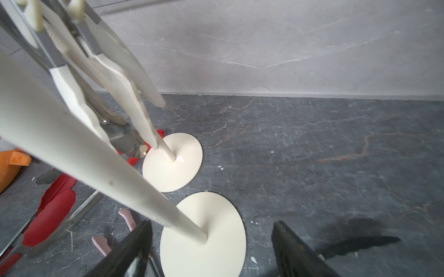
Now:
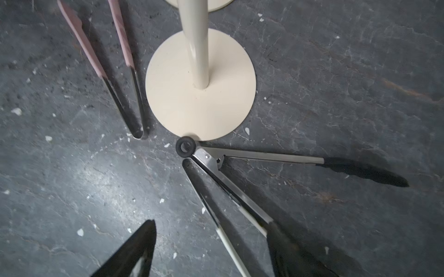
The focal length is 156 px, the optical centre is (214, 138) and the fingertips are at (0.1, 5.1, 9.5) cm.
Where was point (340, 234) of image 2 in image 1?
out of view
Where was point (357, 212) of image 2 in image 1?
out of view
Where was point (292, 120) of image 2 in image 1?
[280, 228]
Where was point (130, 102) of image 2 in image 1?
out of view
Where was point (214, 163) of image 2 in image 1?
out of view
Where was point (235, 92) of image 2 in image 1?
[229, 231]
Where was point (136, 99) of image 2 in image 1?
out of view
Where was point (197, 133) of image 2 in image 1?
out of view
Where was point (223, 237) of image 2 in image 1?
out of view
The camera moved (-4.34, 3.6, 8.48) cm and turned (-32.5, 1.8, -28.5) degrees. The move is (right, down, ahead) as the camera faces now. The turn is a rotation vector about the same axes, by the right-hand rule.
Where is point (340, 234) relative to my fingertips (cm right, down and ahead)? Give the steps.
In image 1: out of view, so can't triangulate
Depth by eye ~ 18.4 cm
Right of the camera ~ 15.1 cm
Down from the camera ~ 10.6 cm
Offset = (right, down, depth) - fingertips = (15.1, 10.6, 18.4) - (0.1, 5.1, 9.5) = (15.0, 5.5, 8.9) cm
If I closed now, would that point be between the fingertips? no
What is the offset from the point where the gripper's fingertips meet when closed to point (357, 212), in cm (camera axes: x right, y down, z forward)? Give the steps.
In image 1: out of view, so can't triangulate
Depth by eye ~ 18.8 cm
Right of the camera ~ 17.5 cm
Down from the camera ~ 8.4 cm
Offset = (right, down, depth) - fingertips = (17.5, 8.4, 18.8) - (0.1, 5.1, 9.5) = (17.4, 3.3, 9.3) cm
If I closed now, would that point be between the fingertips? no
